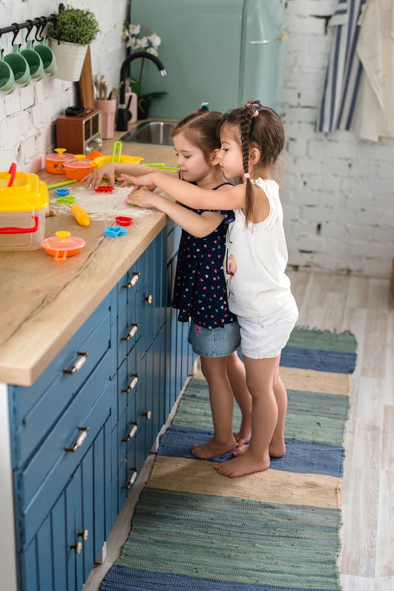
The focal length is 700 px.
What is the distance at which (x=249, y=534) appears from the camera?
2.20 meters

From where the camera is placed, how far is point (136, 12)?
3.50 meters

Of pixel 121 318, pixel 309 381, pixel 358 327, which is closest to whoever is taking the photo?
pixel 121 318

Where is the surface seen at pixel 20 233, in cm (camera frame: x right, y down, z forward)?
(-44, -16, 175)

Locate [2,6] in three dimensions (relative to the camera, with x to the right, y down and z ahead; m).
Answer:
(-0.58, -0.86, 2.10)

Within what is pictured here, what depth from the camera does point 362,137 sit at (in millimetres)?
4031

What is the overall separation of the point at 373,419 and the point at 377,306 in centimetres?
125

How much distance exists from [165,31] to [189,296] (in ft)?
5.81

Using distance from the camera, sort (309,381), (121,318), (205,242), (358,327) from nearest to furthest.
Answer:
1. (121,318)
2. (205,242)
3. (309,381)
4. (358,327)

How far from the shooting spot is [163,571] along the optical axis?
79.9 inches

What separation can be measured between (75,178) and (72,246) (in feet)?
2.37

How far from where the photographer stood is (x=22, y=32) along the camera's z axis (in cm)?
230

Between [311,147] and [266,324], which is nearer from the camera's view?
[266,324]

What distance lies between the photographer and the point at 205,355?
2.37 meters

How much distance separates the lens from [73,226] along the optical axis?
197cm

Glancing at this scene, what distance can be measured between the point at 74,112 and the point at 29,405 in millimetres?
1690

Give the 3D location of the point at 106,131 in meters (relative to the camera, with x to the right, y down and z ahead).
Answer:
(-0.39, -0.71, 3.06)

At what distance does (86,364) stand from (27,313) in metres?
0.22

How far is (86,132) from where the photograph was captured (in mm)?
2738

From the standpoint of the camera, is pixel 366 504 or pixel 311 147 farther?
pixel 311 147

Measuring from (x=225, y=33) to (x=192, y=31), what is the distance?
0.56ft

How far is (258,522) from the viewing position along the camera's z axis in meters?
2.26
